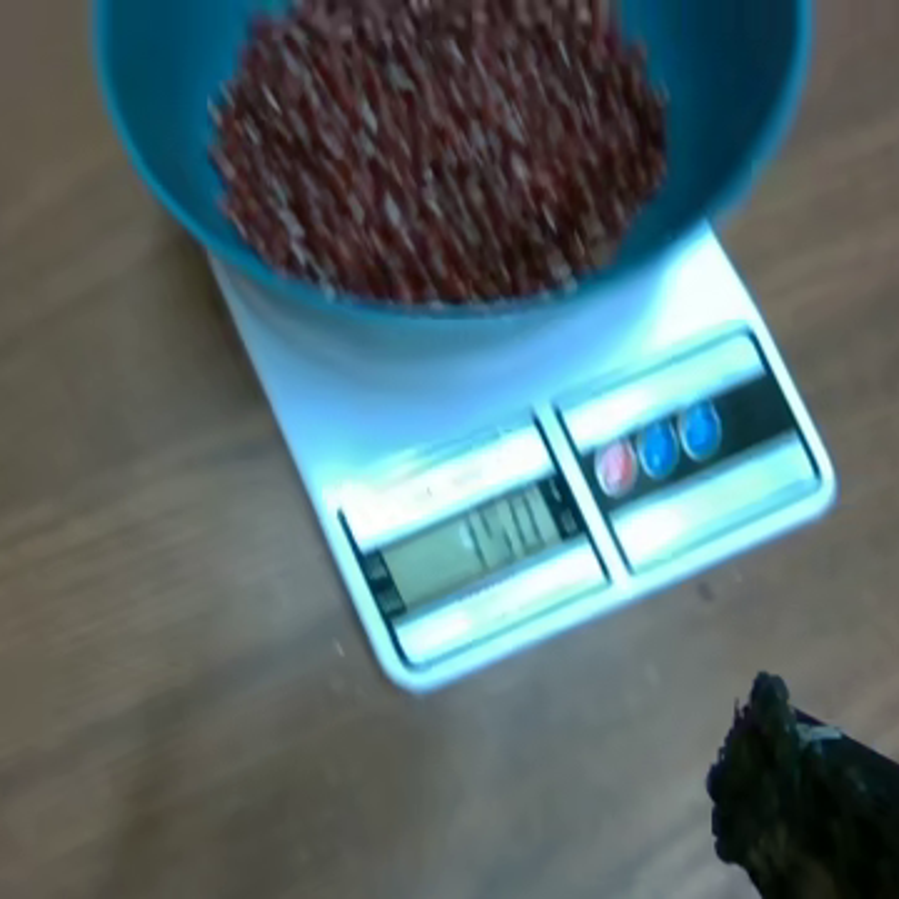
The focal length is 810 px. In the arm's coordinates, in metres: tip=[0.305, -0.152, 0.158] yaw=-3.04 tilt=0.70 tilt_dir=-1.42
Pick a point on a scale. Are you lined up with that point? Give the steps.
Scale: at (555, 540)
Where the gripper would land if it went straight down: (372, 685)
Gap right in the picture ≈ 0.057 m
Gap up in the picture ≈ 0.043 m
Picture right, in the arm's axes = (cos(yaw), sin(yaw)) = (cos(-3.04), sin(-3.04)) = (-0.995, -0.101)
Picture up, in the arm's axes = (-sin(yaw), cos(yaw)) = (0.101, -0.995)
Move = gap right * picture right + gap up * picture up = 0.057 * (-0.995, -0.101) + 0.043 * (0.101, -0.995) = (-0.052, -0.049) m
Goal = tip + move = (0.305, -0.152) + (-0.052, -0.049) = (0.253, -0.201) m
Length of the move = sqrt((-0.052)^2 + (-0.049)^2) = 0.071 m
Lined up (within 0.02 m)? 0.071 >= 0.02, so no
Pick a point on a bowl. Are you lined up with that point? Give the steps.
Bowl: at (153, 113)
Where the gripper would land if it went straight down: (372, 685)
Gap right in the picture ≈ -0.057 m
Gap up in the picture ≈ 0.145 m
Picture right, in the arm's axes = (cos(yaw), sin(yaw)) = (cos(-3.04), sin(-3.04)) = (-0.995, -0.101)
Picture up, in the arm's axes = (-sin(yaw), cos(yaw)) = (0.101, -0.995)
Move = gap right * picture right + gap up * picture up = -0.057 * (-0.995, -0.101) + 0.145 * (0.101, -0.995) = (0.071, -0.139) m
Goal = tip + move = (0.305, -0.152) + (0.071, -0.139) = (0.376, -0.291) m
Length of the move = sqrt(0.071^2 + (-0.139)^2) = 0.156 m
Lined up (within 0.02 m)? 0.156 >= 0.02, so no
